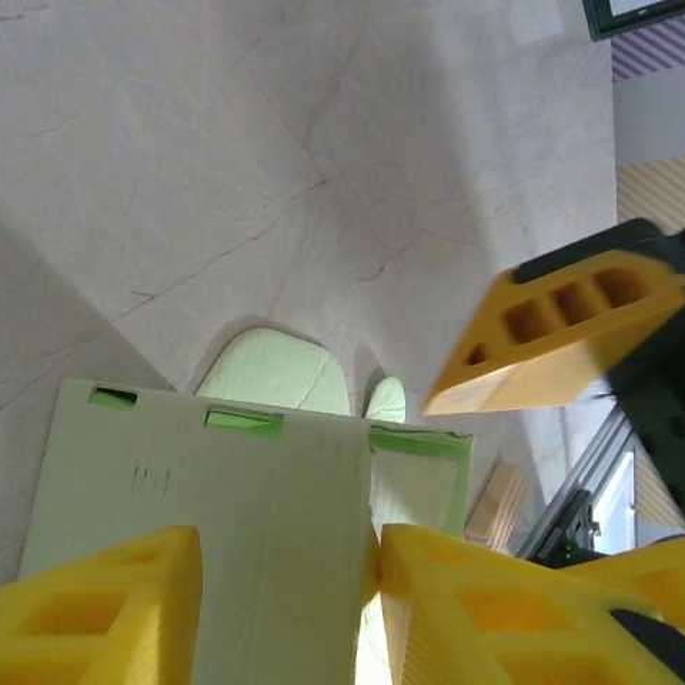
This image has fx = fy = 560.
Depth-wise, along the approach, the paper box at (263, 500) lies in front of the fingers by 0.009 m.
